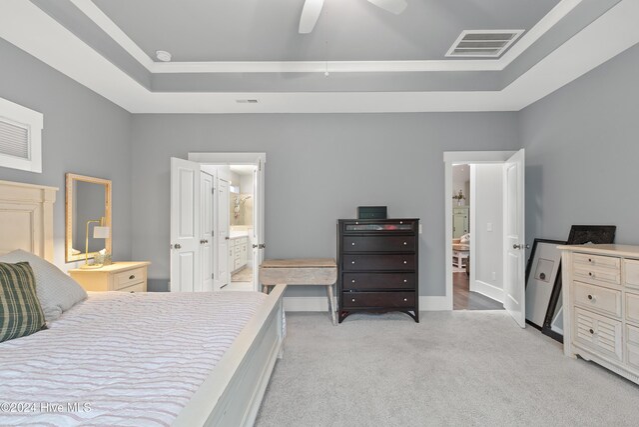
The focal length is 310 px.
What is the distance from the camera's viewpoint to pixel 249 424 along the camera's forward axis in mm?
1604

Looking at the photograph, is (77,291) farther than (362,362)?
No

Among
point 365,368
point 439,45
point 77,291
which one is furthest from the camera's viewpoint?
point 439,45

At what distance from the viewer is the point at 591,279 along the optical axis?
251 cm

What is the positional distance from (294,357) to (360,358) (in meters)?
0.58

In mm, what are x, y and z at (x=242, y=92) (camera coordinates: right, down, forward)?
(-854, -1334, 3455)

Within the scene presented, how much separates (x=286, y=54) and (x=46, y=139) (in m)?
2.34

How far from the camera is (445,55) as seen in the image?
326 centimetres

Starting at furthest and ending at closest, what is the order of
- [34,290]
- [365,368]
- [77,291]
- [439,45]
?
1. [439,45]
2. [365,368]
3. [77,291]
4. [34,290]

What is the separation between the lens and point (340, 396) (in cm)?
215

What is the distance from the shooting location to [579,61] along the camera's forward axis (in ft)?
9.27

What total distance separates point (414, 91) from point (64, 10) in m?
3.14

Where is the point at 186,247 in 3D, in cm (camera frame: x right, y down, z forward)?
(-163, 42, 384)

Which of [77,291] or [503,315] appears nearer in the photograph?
[77,291]

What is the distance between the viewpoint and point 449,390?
2.23m

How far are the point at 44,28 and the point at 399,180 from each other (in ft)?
12.1

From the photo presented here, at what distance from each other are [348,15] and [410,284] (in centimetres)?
278

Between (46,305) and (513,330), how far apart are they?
4.11 meters

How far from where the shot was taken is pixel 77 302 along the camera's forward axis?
212cm

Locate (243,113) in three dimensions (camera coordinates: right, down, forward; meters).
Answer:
(-1.00, -1.31, 4.11)

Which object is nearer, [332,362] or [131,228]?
[332,362]

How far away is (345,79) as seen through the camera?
3412 mm

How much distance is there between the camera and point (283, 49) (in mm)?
3121
